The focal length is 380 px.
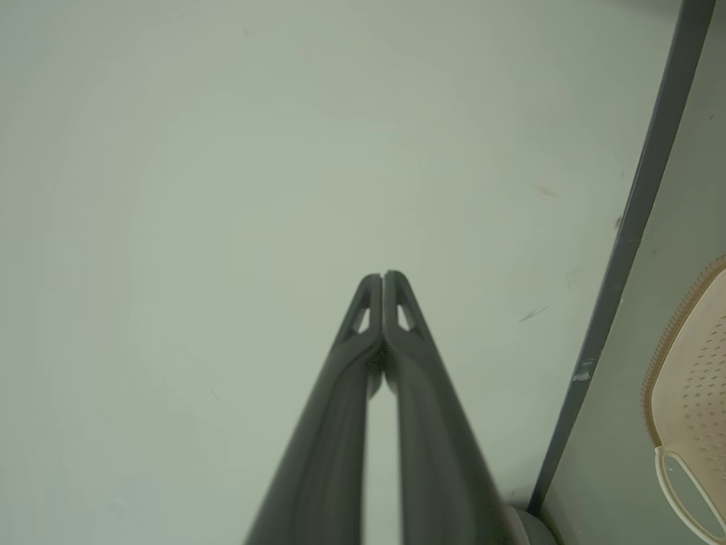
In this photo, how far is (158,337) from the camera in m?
0.64

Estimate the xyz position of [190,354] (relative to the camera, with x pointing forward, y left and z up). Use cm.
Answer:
(67.6, 30.6, -14.4)

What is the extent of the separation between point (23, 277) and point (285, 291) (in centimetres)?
37.8

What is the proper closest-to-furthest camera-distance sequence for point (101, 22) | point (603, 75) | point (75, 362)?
1. point (101, 22)
2. point (603, 75)
3. point (75, 362)

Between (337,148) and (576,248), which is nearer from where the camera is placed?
(337,148)

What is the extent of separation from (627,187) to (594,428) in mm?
552

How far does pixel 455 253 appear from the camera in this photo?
0.62m

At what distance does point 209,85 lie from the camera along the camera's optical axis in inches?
17.46

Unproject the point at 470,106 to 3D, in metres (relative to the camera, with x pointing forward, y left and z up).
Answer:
(0.488, -0.140, 0.215)

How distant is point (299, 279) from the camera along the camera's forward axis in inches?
24.46

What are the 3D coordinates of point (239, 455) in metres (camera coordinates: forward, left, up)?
(0.856, 0.276, -0.411)

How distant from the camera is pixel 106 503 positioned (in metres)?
0.89

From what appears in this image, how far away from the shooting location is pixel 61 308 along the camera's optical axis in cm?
57.7

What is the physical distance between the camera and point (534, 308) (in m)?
0.71

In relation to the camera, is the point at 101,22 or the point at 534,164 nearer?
the point at 101,22

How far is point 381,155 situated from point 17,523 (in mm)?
1214

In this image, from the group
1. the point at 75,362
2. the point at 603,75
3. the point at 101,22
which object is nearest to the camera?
the point at 101,22

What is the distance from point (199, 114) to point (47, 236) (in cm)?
28.1

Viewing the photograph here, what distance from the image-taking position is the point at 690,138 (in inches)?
20.33

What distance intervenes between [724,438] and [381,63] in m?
0.60

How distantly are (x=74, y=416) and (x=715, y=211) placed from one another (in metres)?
1.10

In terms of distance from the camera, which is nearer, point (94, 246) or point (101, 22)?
point (101, 22)

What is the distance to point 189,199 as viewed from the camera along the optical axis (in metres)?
0.52
